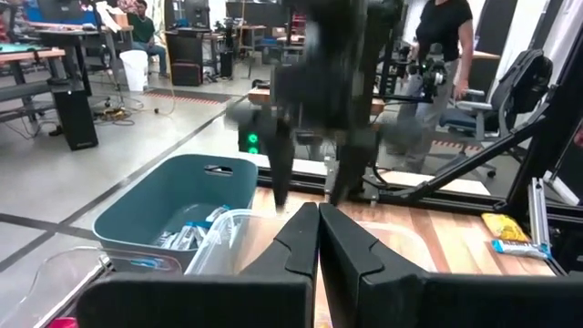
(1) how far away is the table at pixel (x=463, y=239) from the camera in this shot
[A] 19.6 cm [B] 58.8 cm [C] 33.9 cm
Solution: B
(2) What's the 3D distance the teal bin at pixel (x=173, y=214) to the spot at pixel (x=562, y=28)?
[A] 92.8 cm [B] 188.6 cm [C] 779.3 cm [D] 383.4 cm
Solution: D
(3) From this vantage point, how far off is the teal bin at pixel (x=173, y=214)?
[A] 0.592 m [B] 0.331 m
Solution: A
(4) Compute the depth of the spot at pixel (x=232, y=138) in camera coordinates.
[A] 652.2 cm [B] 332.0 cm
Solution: B
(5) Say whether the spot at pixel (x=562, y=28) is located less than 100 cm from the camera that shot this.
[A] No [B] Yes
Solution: A
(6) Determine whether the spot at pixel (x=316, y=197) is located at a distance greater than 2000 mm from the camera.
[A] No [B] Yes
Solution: A
